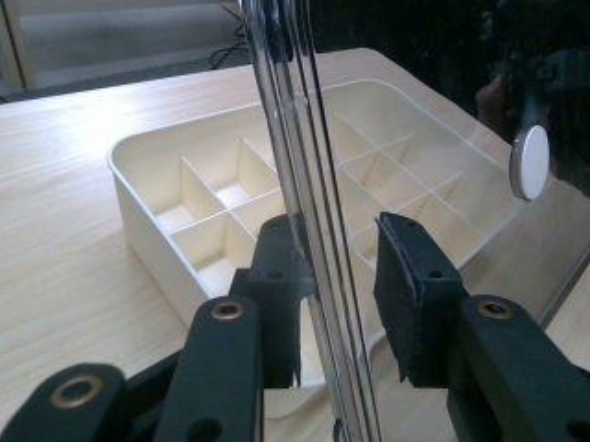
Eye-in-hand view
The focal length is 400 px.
<question>Distance of the point at (235, 58) from the lens?</question>
<answer>~177.6 cm</answer>
<question>does the point at (126, 146) exceed 40 cm in distance from the camera</question>
<answer>No</answer>
<question>In this image, which is closer: the point at (98, 183) or the point at (305, 80)?</question>
<answer>The point at (305, 80)</answer>
<question>Is the point at (249, 186) in excess of 26 cm from the lens?</question>
<answer>Yes</answer>
<question>What is the distance between the camera and the point at (471, 334)?</question>
<answer>~6.6 cm</answer>
<question>In this picture, how far from the camera is the point at (56, 124)?</question>
<answer>~36.2 cm</answer>
